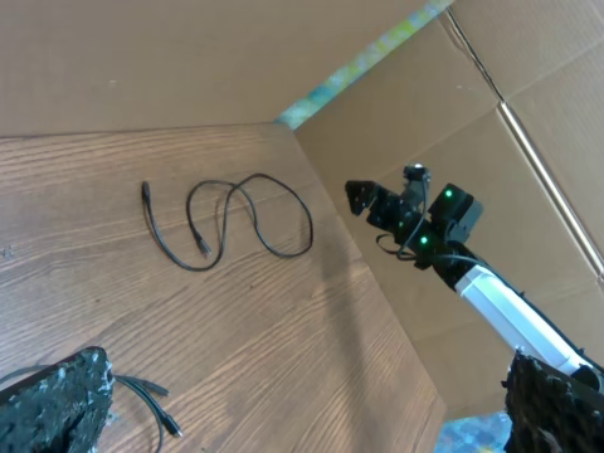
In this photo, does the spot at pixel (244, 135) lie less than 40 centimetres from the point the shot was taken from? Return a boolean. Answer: False
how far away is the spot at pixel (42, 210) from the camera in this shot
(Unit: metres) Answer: 0.491 metres or so.
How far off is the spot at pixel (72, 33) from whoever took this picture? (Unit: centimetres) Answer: It's about 40.8 centimetres away.
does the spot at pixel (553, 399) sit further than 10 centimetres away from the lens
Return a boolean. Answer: False
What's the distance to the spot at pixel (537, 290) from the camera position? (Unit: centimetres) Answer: 81.9 centimetres or so.
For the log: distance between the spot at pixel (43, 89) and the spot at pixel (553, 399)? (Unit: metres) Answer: Just about 0.542 metres.
